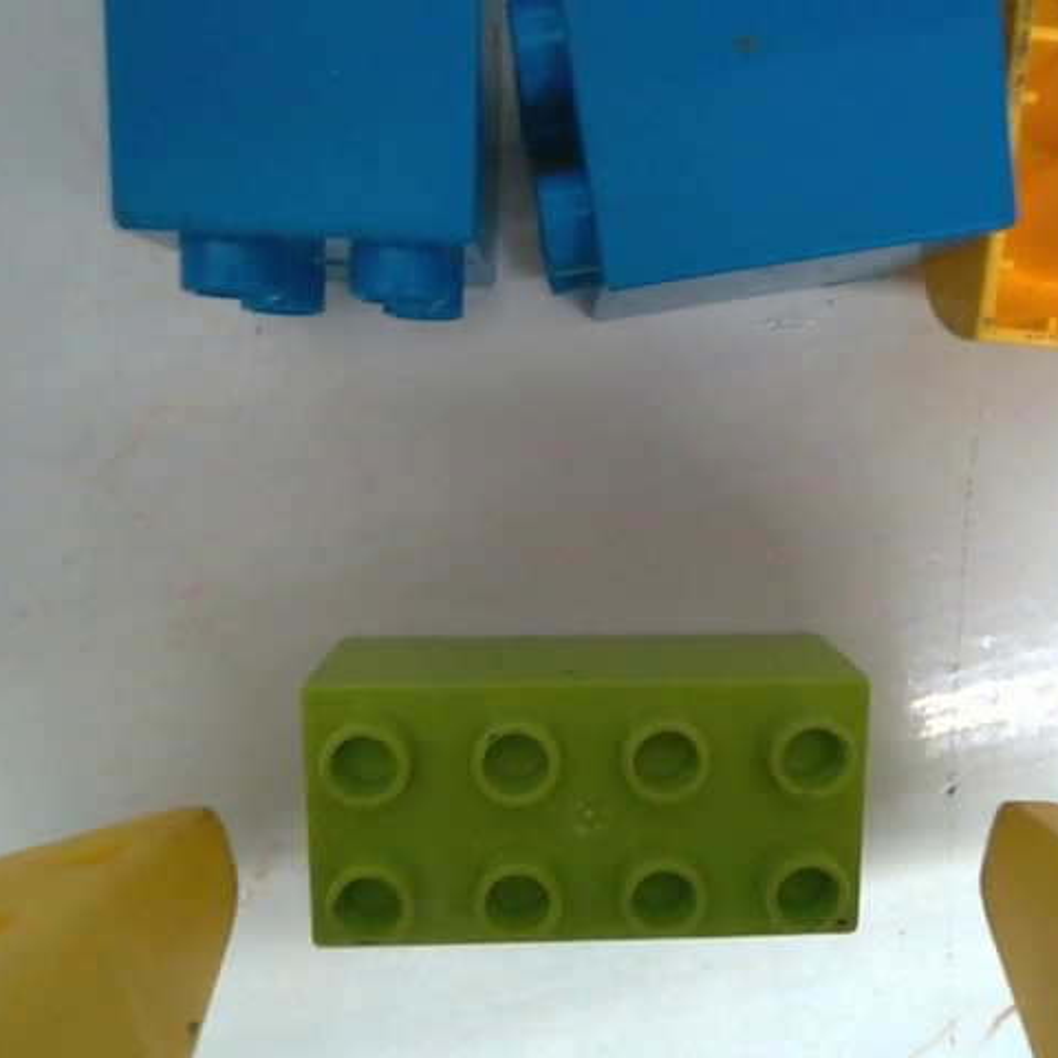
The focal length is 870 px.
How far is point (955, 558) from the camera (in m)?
0.12
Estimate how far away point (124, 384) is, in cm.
10.7
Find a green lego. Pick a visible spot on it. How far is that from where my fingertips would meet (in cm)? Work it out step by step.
Where the fingertips would meet: pixel (606, 850), depth ≈ 9.4 cm
Green lego: pixel (587, 787), depth ≈ 9.5 cm
Ahead = object depth - fingertip depth = 9.5 - 9.4 = 0.1 cm
Right of the fingertips ≈ -0.2 cm
Down from the fingertips ≈ -0.6 cm
Straight-line distance = sqrt(ahead^2 + right^2 + down^2) = sqrt(0.1^2 + (-0.2)^2 + (-0.6)^2) = 0.6 cm
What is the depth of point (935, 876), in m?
0.12
